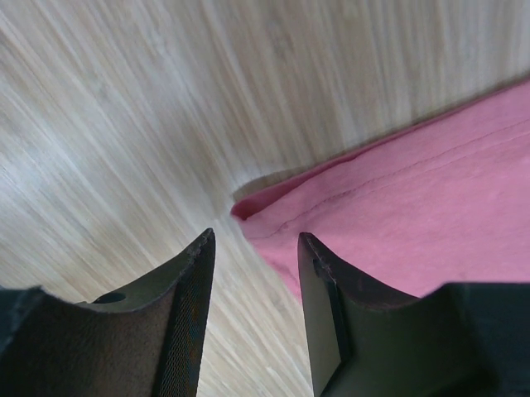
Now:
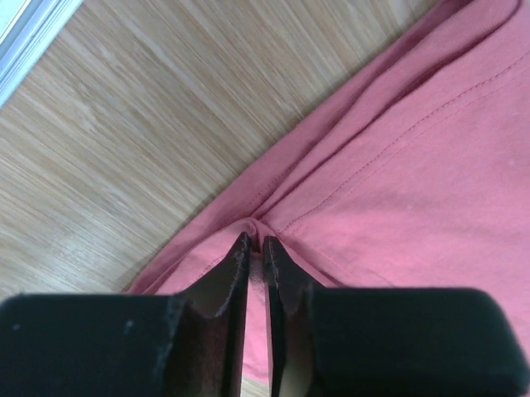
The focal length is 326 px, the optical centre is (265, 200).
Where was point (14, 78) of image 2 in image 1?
out of view
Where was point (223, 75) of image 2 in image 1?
out of view
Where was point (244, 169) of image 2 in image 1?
moved
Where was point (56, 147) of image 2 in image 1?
out of view
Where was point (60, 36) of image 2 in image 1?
out of view
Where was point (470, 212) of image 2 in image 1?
out of view
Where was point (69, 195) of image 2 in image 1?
out of view
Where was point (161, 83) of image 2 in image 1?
out of view
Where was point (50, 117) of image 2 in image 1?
out of view
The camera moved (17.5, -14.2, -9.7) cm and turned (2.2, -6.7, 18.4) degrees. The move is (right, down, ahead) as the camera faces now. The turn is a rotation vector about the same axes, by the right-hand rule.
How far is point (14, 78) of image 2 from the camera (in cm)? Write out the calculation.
Match in image 1: out of view, so can't triangulate
Estimated depth ≈ 12.2 cm
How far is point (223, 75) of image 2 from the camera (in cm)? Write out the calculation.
Match in image 1: out of view, so can't triangulate
Estimated depth ≈ 12.6 cm
